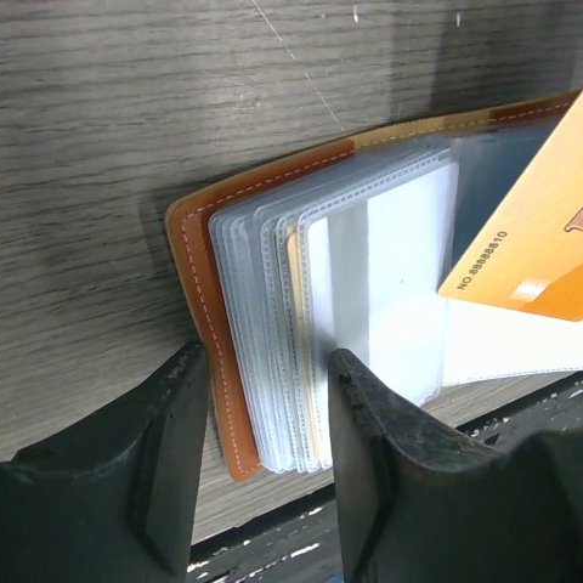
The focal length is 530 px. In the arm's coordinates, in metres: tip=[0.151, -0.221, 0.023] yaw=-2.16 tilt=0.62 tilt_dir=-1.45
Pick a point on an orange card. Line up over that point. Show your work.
Orange card: pixel (582, 224)
Going straight down, the gripper lands at: (264, 357)
Error right in the image ≈ 0.082 m
Error up in the image ≈ 0.036 m
Image right, in the arm's axes = (cos(yaw), sin(yaw)) = (cos(-2.16), sin(-2.16)) = (-0.556, -0.831)
Image up, in the arm's axes = (-sin(yaw), cos(yaw)) = (0.831, -0.556)
Move = error right × image right + error up × image up = 0.082 × (-0.556, -0.831) + 0.036 × (0.831, -0.556) = (-0.016, -0.088) m
Goal = tip + move = (0.151, -0.221) + (-0.016, -0.088) = (0.135, -0.309) m
Distance to move = √((-0.016)² + (-0.088)²) = 0.089 m
Already lined up (within 0.02 m)? 0.089 ≥ 0.02, so no
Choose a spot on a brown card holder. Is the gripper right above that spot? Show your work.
Brown card holder: pixel (188, 215)
Going straight down, the gripper lands at: (264, 357)
Error right in the image ≈ -0.016 m
Error up in the image ≈ 0.042 m
Image right, in the arm's axes = (cos(yaw), sin(yaw)) = (cos(-2.16), sin(-2.16)) = (-0.556, -0.831)
Image up, in the arm's axes = (-sin(yaw), cos(yaw)) = (0.831, -0.556)
Move = error right × image right + error up × image up = -0.016 × (-0.556, -0.831) + 0.042 × (0.831, -0.556) = (0.044, -0.010) m
Goal = tip + move = (0.151, -0.221) + (0.044, -0.010) = (0.195, -0.231) m
Distance to move = √(0.044² + (-0.010)²) = 0.045 m
Lined up (within 0.02 m)? 0.045 ≥ 0.02, so no
